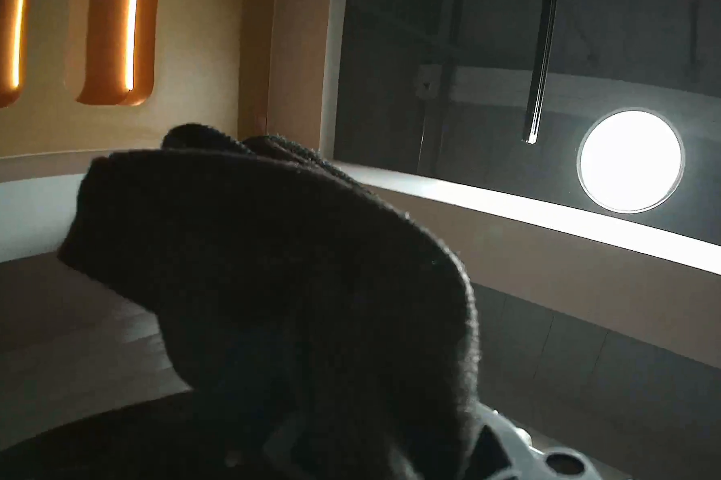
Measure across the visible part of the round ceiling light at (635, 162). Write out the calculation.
Physical span ≈ 43.8 cm
Opposite edges: (576, 162), (684, 162)
Span in the image = 684 - 576 = 108 px
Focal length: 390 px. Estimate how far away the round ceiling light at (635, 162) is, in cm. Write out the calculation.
Depth = focal length * physical span / span in the image = 390 * 43.8 / 108 = 158.2 cm
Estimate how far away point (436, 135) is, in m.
3.785
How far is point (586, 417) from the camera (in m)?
3.784
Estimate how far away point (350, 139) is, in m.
3.239
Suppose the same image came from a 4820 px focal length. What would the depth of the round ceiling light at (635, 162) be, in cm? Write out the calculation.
Depth = focal length * physical span / span in the image = 4820 * 43.8 / 108 = 1954.8 cm
